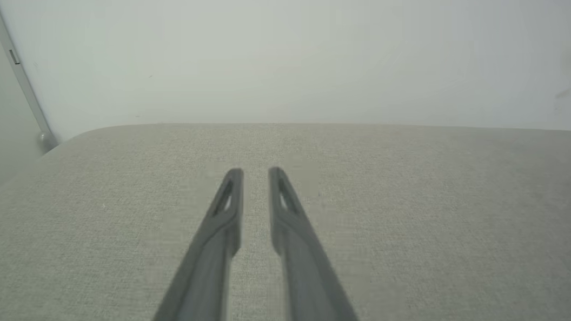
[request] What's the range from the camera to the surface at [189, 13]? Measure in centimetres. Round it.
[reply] 58
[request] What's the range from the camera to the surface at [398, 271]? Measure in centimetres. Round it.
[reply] 23
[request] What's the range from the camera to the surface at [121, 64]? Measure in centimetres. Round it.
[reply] 63
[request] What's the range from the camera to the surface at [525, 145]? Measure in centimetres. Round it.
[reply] 44
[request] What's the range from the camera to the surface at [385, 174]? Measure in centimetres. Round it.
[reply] 35
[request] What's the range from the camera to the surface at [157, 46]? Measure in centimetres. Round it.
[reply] 61
